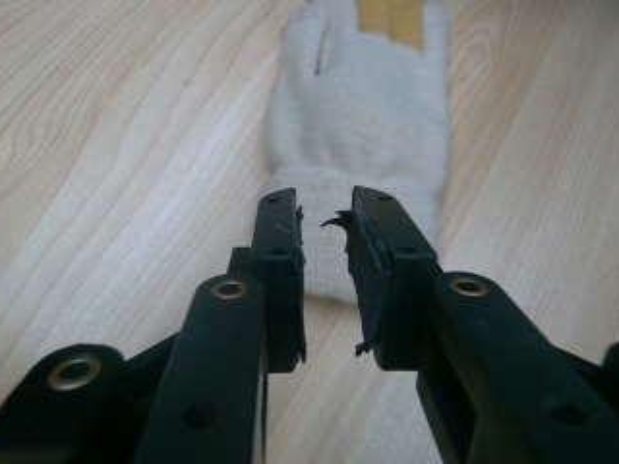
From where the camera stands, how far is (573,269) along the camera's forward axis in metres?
0.194

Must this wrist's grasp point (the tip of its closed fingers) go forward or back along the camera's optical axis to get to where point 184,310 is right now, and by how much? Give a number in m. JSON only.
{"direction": "forward", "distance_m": 0.052}

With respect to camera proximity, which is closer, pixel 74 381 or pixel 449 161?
pixel 74 381

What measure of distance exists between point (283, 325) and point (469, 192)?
15.0 centimetres

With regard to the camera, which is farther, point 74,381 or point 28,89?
point 28,89

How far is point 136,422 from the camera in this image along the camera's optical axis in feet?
0.208

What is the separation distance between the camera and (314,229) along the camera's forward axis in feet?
0.549

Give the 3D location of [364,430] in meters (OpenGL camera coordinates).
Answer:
(0.020, -0.074, -0.156)

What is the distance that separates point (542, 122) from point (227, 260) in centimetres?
18.2

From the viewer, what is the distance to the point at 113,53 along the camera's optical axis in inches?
8.39

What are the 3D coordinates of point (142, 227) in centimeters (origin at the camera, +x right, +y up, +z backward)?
(-7.2, 0.2, -17.7)

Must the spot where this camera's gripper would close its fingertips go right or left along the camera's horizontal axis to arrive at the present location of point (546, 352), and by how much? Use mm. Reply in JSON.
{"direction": "right", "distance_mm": 27}

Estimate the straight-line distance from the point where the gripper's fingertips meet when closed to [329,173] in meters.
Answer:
0.069

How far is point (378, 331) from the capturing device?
85mm

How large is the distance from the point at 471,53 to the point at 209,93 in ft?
0.493

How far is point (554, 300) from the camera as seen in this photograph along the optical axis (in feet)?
0.613

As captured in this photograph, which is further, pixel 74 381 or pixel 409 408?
pixel 409 408

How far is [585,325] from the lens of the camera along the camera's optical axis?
0.184m

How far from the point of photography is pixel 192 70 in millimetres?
214

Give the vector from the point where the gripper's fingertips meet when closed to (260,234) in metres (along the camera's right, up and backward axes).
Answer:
(-0.017, 0.006, 0.023)

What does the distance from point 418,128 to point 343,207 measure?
56 mm

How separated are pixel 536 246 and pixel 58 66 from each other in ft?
0.817

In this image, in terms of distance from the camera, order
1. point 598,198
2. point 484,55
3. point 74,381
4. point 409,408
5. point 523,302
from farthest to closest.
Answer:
point 484,55
point 598,198
point 523,302
point 409,408
point 74,381

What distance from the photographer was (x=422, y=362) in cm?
8.2

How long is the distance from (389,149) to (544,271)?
9.0cm

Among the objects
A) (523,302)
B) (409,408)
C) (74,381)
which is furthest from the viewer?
(523,302)

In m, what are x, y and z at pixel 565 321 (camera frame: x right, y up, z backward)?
(0.110, -0.039, -0.184)
